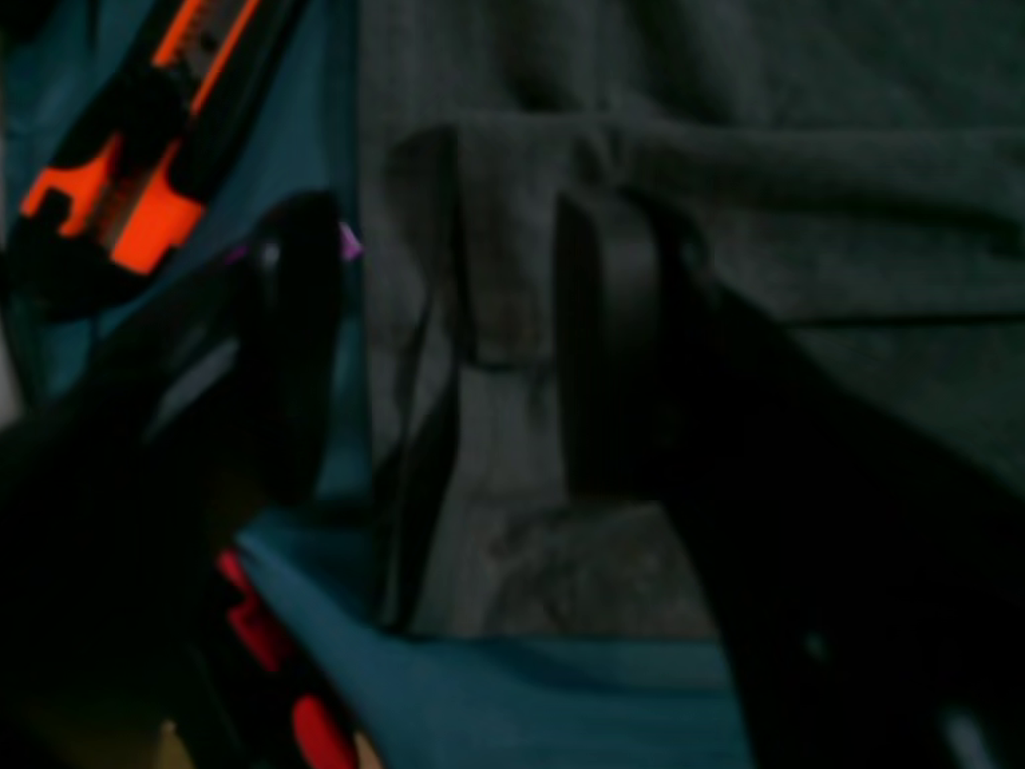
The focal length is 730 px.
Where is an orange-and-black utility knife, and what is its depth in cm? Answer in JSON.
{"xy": [127, 185], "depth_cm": 19.4}
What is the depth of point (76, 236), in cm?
19.5
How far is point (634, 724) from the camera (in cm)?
19.9
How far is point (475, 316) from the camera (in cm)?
20.4
